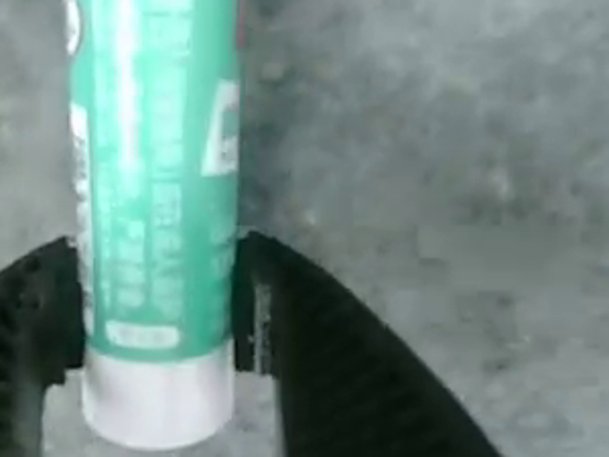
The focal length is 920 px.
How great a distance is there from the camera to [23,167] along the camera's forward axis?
0.443 ft

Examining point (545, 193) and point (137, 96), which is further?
point (545, 193)

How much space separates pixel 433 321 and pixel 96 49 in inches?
2.86

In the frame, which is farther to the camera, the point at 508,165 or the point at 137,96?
the point at 508,165

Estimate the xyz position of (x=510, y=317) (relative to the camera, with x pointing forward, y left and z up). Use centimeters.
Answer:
(15.1, -3.2, -1.4)

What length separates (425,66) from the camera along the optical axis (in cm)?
13.1

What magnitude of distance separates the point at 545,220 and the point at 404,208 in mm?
21

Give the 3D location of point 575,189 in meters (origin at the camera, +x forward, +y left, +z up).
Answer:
(0.141, -0.040, 0.006)

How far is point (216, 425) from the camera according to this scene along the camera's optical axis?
0.432ft

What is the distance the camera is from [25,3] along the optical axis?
0.406 ft

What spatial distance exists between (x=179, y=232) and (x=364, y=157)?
0.034 meters

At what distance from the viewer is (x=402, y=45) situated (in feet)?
0.425

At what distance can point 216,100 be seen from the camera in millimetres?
111

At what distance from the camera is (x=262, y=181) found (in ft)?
0.453

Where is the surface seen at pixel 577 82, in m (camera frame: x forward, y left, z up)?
(0.133, -0.038, 0.021)

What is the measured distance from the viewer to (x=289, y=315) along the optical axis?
11.9 centimetres

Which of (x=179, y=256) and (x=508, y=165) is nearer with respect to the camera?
(x=179, y=256)

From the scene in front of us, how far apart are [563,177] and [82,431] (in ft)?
0.290

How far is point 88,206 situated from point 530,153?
0.213ft

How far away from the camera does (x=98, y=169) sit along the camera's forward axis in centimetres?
11.3

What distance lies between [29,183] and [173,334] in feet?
0.115
